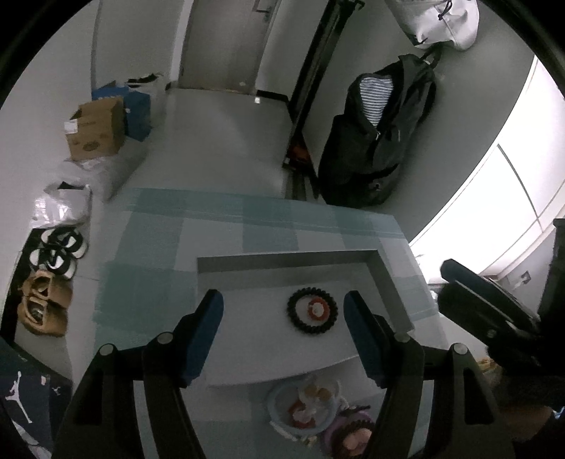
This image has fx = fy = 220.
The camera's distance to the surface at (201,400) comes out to 136 mm.
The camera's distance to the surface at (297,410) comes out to 145 mm.
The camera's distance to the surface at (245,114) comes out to 1549 mm.
